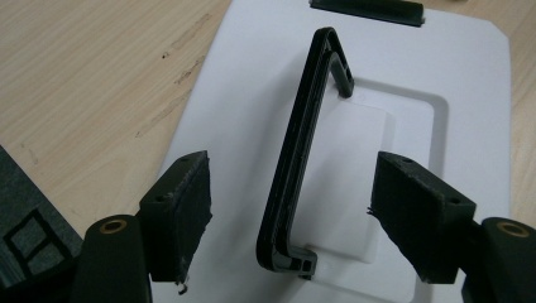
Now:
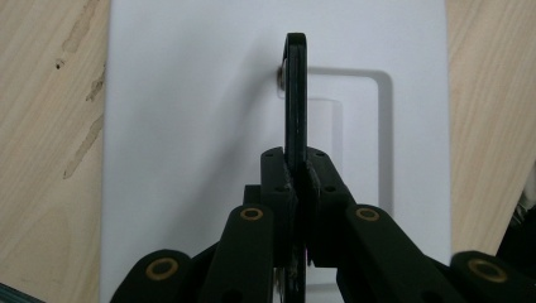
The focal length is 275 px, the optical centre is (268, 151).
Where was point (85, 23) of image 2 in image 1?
[193, 31]
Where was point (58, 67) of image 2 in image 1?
[163, 57]
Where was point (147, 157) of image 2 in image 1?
[208, 124]
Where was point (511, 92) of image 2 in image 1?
out of view
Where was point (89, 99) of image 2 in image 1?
[176, 82]
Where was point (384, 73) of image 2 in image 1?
[442, 99]
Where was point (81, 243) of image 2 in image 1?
[126, 196]
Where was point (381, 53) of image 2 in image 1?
[439, 81]
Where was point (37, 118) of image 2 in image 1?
[134, 89]
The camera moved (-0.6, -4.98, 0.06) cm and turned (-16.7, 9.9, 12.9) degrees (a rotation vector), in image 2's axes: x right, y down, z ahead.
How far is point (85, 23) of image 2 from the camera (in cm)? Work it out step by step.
In image 1: (193, 31)
Lens distortion: small
Corrected for the turn = (193, 31) rotated by (16.7, -9.9, -12.9) degrees = (74, -64)
Disparity in y = -64 - 23 = -87 px
Pixels from centre = -64 - 151 = -215 px
Depth = (focal length * move down - pixels from centre * move ahead) / disparity = (275 * (-4.98) - (-215) * 0.06) / (-87) = (-1369.5 - (-12.9)) / (-87) = -1356.6 / (-87) = 15.6 cm
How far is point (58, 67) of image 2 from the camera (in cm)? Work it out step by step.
In image 1: (163, 57)
Lens distortion: small
Corrected for the turn = (163, 57) rotated by (16.7, -9.9, -12.9) degrees = (47, -20)
Disparity in y = -20 - 67 = -87 px
Pixels from centre = -20 - 151 = -171 px
Depth = (focal length * move down - pixels from centre * move ahead) / disparity = (275 * (-4.98) - (-171) * 0.06) / (-87) = (-1369.5 - (-10.26)) / (-87) = -1359.24 / (-87) = 15.6 cm
